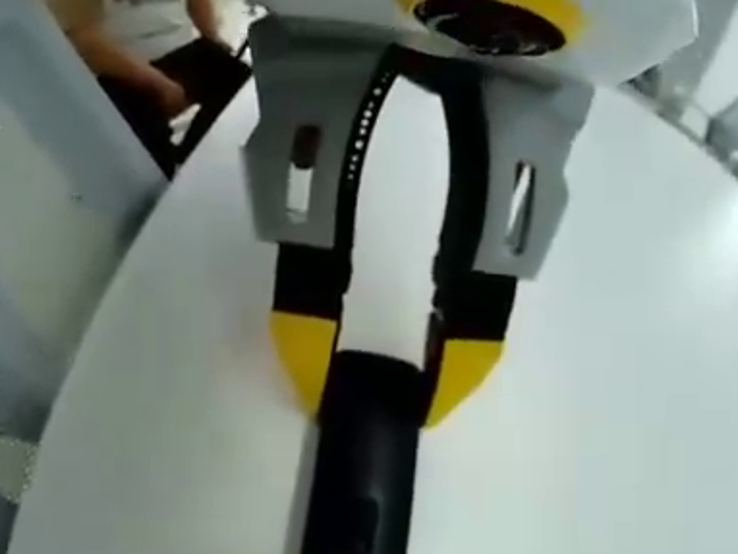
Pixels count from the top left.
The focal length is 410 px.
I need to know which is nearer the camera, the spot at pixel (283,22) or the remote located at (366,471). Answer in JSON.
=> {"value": "spot at pixel (283,22)"}
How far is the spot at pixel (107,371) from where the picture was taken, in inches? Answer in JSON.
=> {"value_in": 5.8}
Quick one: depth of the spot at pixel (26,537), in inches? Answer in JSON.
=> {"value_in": 3.8}
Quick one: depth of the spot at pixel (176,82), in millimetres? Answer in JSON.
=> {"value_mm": 894}
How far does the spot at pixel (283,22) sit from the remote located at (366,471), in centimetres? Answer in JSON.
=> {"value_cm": 14.0}
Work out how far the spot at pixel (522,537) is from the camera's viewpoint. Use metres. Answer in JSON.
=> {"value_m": 0.138}
